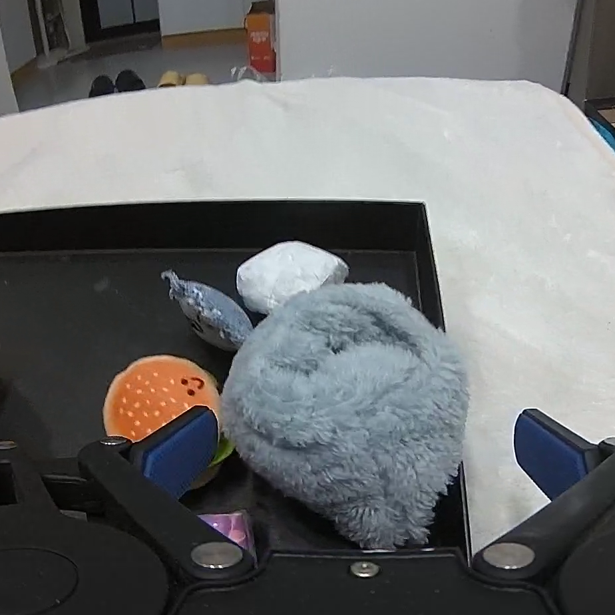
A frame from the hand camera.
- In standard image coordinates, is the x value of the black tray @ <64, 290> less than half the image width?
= yes
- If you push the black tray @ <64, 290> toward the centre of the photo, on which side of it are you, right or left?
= left
